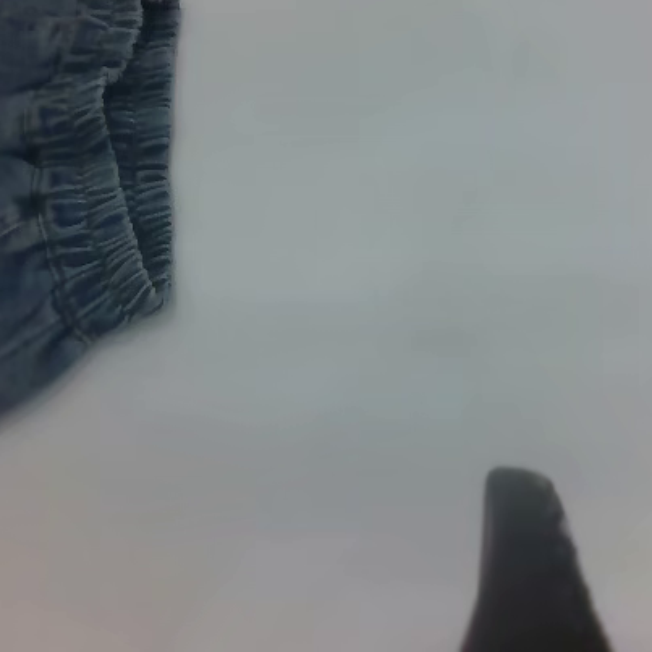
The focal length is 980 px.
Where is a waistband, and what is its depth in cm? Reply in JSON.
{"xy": [109, 151], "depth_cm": 52.8}
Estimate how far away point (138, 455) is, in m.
0.446
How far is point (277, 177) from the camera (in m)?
0.530
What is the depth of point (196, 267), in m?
0.499
